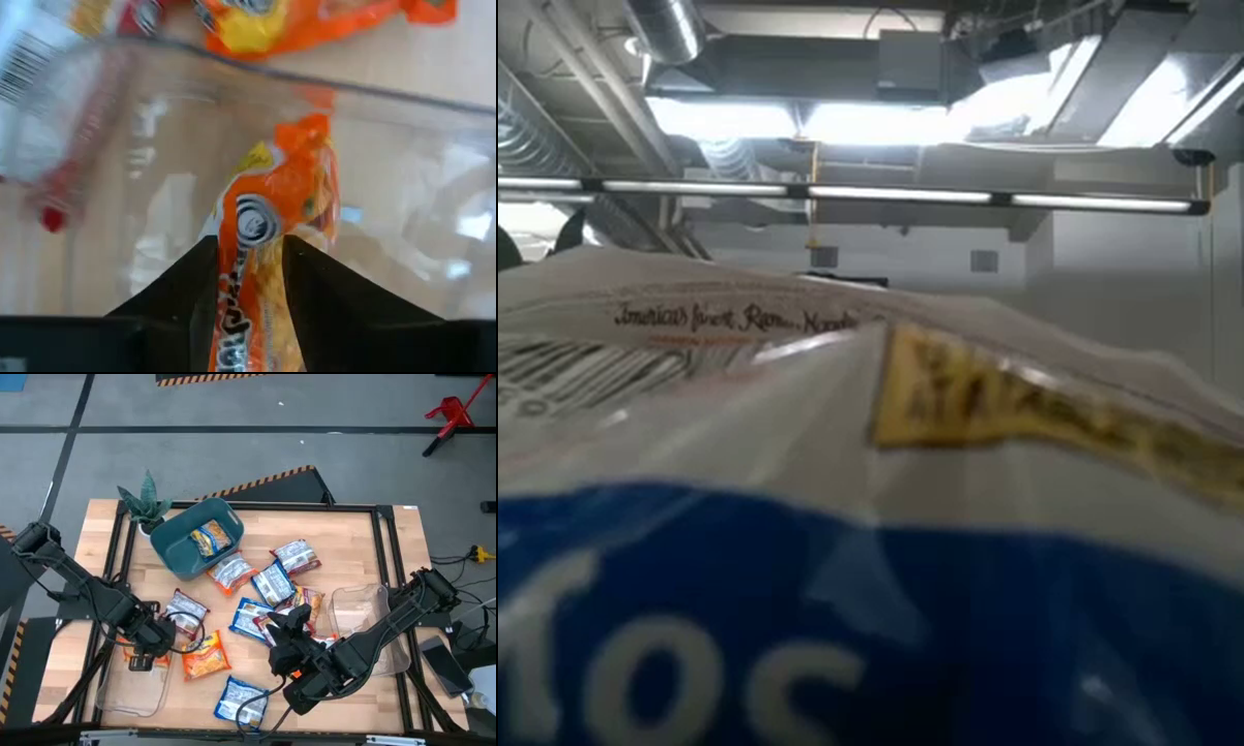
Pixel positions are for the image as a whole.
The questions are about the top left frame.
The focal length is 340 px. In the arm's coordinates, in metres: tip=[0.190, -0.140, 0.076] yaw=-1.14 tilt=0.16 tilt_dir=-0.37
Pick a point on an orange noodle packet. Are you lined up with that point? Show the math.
Orange noodle packet: at (271, 201)
Where the gripper would land: (248, 248)
Error right in the image: about 0.007 m
Error up in the image: about 0.015 m
Image right, in the arm's axes = (cos(yaw), sin(yaw)) = (cos(-1.14), sin(-1.14)) = (0.418, -0.909)
Image up, in the arm's axes = (-sin(yaw), cos(yaw)) = (0.909, 0.418)
Move = error right * image right + error up * image up = 0.007 * (0.418, -0.909) + 0.015 * (0.909, 0.418) = (0.017, 0.000) m
Target = tip + move = (0.190, -0.140) + (0.017, 0.000) = (0.207, -0.140) m
Length of the move = sqrt(0.017^2 + 0.000^2) = 0.017 m
Lined up (within 0.02 m)? 0.017 < 0.02, so yes
